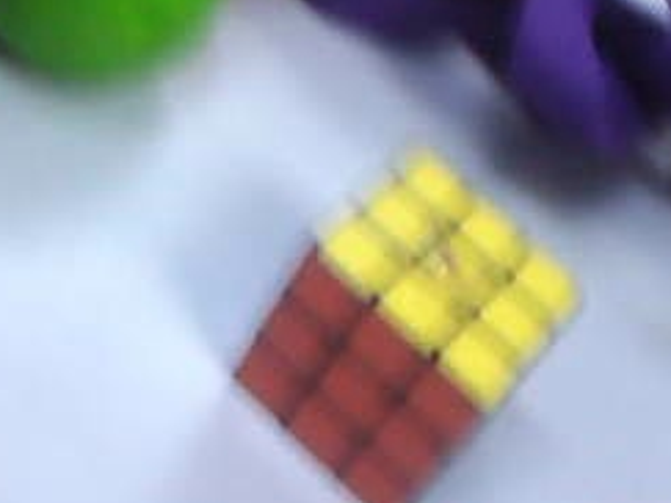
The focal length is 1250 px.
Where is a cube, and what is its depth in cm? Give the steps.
Position in the image: (418, 310)
Opposite edges: (301, 440), (508, 217)
Size in the image = sqrt((508 - 301)**2 + (440 - 217)**2) = 304 px
Real size ~ 7.7 cm
Distance from the camera = focal length * real size / size in the image = 1250 * 7.7 / 304 = 31.7 cm
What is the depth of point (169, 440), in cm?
30.7
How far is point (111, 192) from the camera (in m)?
0.354
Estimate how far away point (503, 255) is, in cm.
31.2
